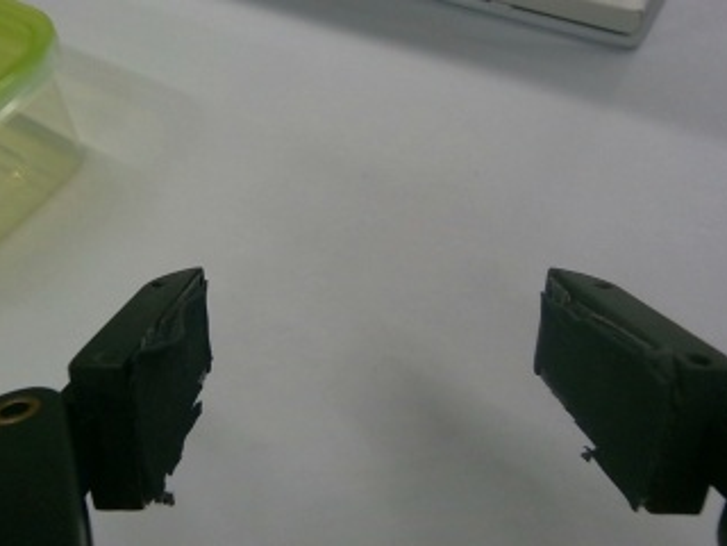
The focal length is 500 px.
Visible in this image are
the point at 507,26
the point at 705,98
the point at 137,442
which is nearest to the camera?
the point at 137,442

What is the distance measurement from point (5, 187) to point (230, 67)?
0.104m

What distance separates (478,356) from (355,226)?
58mm

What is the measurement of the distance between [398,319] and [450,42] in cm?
13.7

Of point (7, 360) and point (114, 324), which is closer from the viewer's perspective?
point (114, 324)

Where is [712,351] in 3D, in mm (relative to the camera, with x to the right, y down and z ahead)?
(47, 11, 70)

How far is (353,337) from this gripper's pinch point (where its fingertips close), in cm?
3.7

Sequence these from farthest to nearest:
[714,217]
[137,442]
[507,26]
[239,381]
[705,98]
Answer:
[507,26] → [705,98] → [714,217] → [239,381] → [137,442]

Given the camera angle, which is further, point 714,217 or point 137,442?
point 714,217

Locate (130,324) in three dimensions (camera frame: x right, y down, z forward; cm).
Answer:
(-3.6, 0.8, 7.4)

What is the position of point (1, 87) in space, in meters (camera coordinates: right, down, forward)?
(-0.105, -0.054, 0.135)

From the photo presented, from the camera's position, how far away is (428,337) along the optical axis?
147 mm

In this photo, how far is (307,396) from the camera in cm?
13.9

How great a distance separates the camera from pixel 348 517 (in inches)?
4.84

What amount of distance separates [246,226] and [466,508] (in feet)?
0.359

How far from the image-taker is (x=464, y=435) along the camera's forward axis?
0.133m

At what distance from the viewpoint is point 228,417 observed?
0.136m

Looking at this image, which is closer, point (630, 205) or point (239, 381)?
point (239, 381)

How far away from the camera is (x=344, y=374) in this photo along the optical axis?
0.465 ft

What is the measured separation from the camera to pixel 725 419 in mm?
69

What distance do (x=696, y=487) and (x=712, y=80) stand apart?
0.190 meters

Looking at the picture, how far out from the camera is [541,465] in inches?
5.08

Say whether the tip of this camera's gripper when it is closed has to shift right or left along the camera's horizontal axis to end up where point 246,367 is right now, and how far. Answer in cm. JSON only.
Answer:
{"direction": "left", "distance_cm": 3.6}

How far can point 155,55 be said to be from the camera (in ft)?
0.723

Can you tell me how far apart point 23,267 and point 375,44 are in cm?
16.8

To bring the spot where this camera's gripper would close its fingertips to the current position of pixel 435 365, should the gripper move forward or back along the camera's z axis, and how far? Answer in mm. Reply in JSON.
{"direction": "forward", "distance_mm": 30}

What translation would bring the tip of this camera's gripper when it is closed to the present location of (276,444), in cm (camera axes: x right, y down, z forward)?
(-2.5, 4.0, 1.9)
